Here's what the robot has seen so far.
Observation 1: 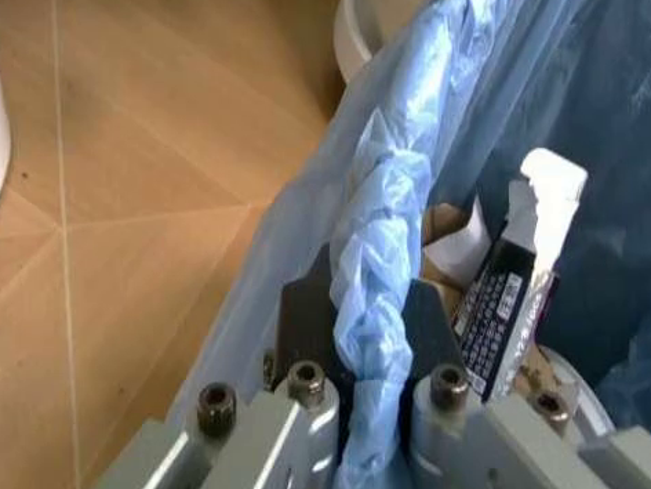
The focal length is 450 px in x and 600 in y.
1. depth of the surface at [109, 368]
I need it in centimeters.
41.6 centimeters.
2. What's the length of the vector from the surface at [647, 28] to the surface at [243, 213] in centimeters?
43.5 centimeters.
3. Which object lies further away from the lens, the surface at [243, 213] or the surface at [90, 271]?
The surface at [243, 213].
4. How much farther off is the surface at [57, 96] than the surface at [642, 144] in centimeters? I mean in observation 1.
35.1 centimeters.
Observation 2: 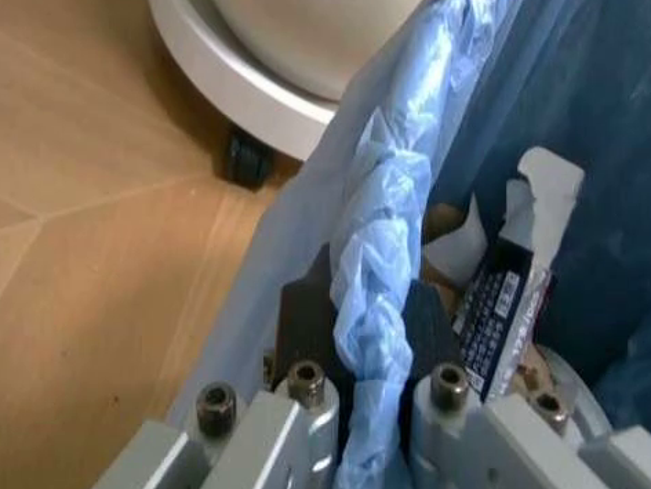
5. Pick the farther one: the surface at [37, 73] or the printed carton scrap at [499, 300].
The surface at [37, 73].
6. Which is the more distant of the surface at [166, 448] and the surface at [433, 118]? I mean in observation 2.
The surface at [433, 118].
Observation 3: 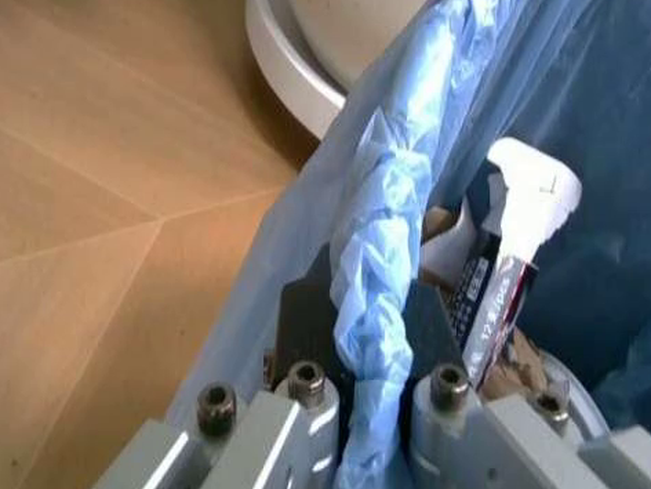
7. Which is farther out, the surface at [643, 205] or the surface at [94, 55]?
The surface at [94, 55].
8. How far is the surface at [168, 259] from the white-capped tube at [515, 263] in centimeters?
37.8 centimeters.
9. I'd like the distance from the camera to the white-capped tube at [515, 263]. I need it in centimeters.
19.3 centimeters.
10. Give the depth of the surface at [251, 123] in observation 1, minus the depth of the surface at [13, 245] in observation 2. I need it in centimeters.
22.5 centimeters.
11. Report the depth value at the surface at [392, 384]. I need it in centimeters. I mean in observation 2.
9.5 centimeters.
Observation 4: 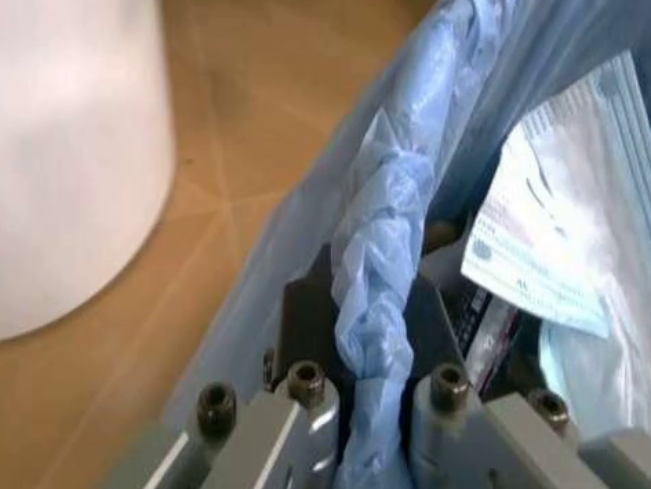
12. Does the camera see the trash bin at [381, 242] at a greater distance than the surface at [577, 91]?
Nope.
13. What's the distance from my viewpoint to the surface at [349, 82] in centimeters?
64.2 centimeters.
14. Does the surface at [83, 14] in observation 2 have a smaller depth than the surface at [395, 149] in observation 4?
Nope.
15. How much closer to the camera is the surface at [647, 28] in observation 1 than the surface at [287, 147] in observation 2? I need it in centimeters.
29.5 centimeters.
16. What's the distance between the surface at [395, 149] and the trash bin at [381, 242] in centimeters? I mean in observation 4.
2.1 centimeters.
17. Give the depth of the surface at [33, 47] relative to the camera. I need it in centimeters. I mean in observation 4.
29.7 centimeters.
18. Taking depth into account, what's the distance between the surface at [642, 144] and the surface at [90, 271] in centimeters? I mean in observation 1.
46.0 centimeters.
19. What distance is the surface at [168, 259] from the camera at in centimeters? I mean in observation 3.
47.7 centimeters.
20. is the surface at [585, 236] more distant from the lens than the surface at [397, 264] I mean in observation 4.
Yep.
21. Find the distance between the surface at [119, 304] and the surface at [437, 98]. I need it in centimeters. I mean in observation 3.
40.1 centimeters.
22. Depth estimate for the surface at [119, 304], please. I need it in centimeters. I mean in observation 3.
43.9 centimeters.
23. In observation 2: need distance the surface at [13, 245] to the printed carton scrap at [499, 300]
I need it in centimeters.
40.8 centimeters.
